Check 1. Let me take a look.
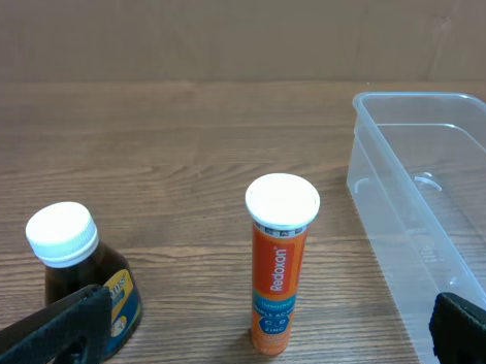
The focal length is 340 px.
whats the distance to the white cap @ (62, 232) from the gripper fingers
About 12.4 centimeters.

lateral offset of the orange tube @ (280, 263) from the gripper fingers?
0.5 centimeters right or so.

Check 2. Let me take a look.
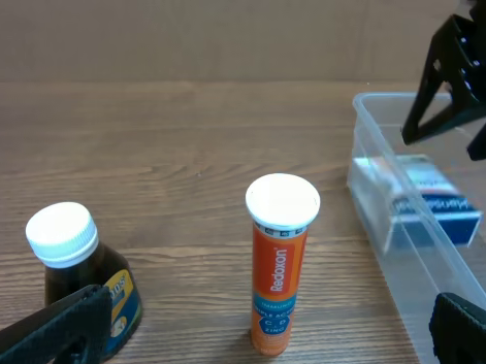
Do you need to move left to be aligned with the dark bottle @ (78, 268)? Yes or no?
Yes

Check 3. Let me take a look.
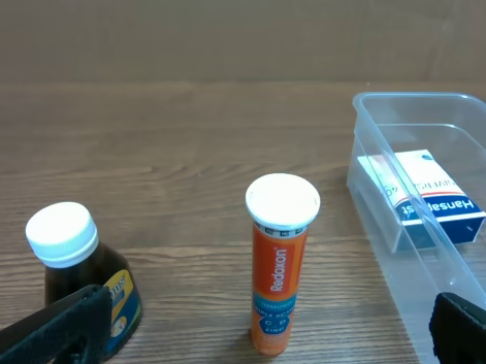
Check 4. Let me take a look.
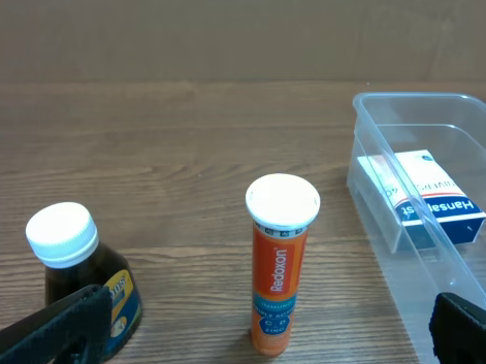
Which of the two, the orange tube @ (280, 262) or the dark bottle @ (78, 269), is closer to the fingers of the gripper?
The nearer one: the orange tube.

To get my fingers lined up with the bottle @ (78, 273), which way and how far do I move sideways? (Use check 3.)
It's 10.1 centimeters left.

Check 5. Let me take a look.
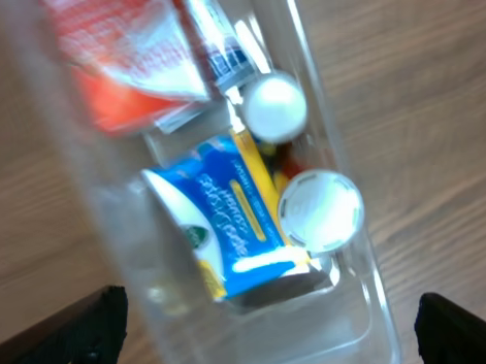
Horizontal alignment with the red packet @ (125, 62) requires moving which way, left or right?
left

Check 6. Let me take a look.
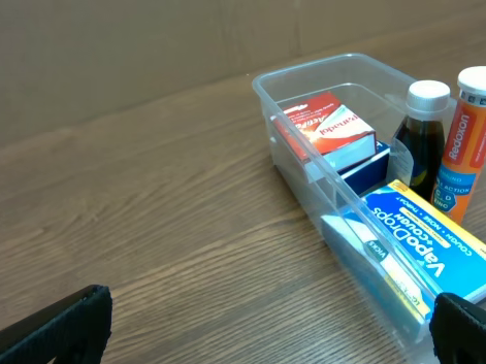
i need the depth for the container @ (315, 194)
Close to 28.1 centimeters.

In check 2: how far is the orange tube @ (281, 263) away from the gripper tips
6.0 centimeters from the fingertips.

